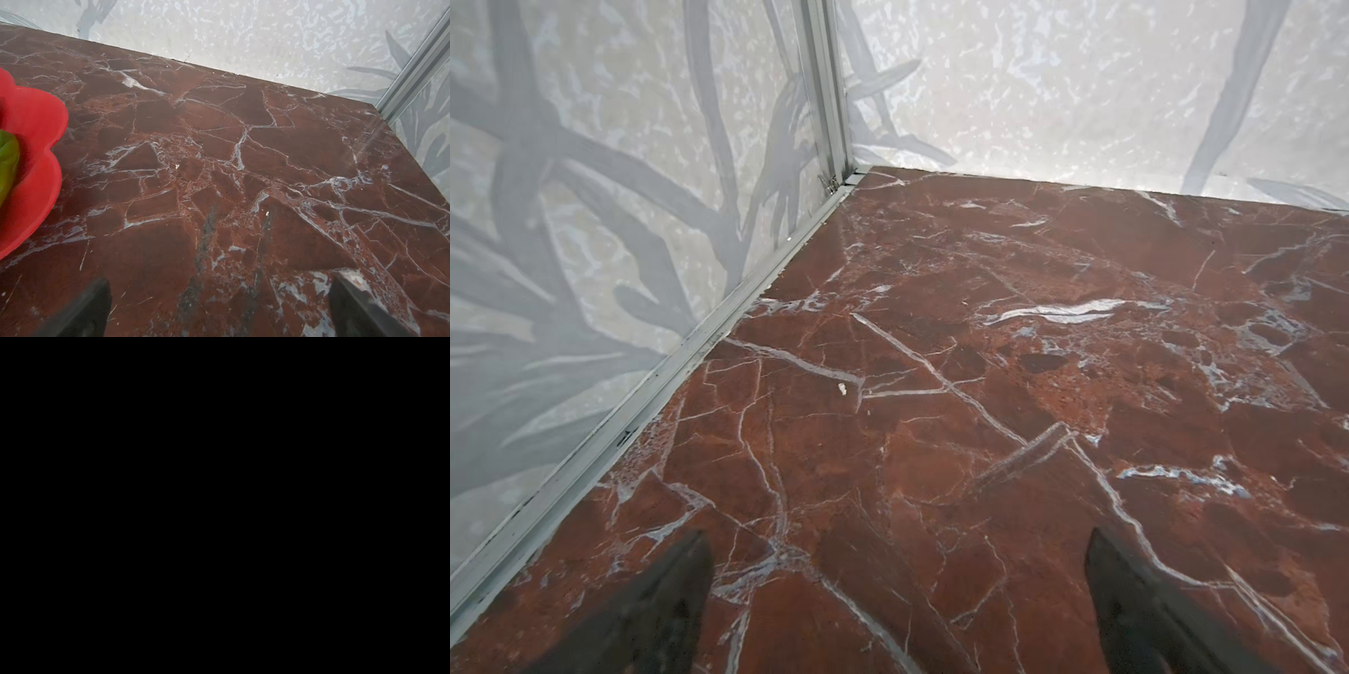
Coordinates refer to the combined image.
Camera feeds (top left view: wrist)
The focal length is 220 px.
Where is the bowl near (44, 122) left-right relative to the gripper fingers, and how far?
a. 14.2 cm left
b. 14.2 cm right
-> a. 14.2 cm left
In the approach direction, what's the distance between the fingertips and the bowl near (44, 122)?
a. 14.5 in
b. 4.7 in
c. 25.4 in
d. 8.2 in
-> b. 4.7 in
